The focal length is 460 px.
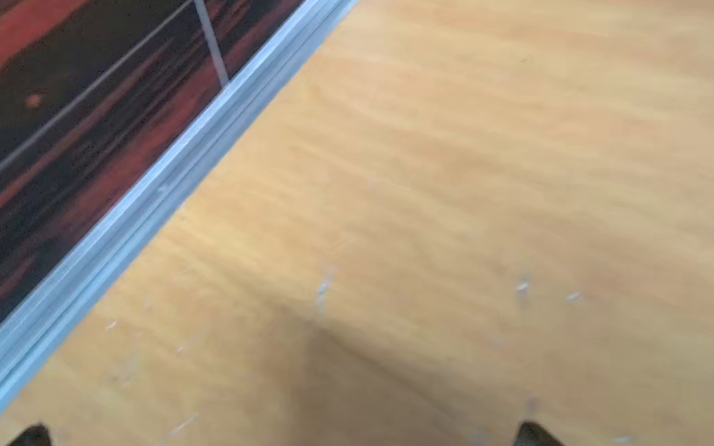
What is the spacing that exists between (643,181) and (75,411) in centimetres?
28.1

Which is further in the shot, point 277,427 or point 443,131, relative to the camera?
point 443,131

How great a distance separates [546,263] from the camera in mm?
224

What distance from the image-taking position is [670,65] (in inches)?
11.38

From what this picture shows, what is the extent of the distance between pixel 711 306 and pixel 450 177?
111 mm

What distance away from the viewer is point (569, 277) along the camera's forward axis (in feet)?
0.72

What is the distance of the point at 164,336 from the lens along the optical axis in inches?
8.38

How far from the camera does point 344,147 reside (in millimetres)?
273

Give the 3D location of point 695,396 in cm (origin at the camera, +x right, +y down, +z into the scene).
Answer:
(11.5, 5.6, 19.2)

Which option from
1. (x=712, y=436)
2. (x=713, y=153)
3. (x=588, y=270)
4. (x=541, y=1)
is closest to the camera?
(x=712, y=436)

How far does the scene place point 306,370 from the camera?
0.20 meters

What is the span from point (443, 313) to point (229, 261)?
0.345ft

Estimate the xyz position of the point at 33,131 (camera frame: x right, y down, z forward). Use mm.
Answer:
(-193, -51, 244)

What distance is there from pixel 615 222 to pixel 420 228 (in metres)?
0.08

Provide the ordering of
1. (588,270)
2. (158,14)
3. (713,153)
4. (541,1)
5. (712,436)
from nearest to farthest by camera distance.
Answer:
(712,436)
(588,270)
(713,153)
(158,14)
(541,1)

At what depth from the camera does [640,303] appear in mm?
212

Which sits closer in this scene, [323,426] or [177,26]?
[323,426]

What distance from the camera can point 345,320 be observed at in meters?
0.21

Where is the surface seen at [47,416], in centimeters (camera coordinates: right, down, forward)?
(-14.0, 8.2, 19.5)

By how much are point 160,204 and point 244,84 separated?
0.409ft

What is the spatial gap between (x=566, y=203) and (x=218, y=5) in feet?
0.88

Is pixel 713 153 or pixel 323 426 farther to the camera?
pixel 713 153

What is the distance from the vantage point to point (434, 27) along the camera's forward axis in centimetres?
33.3
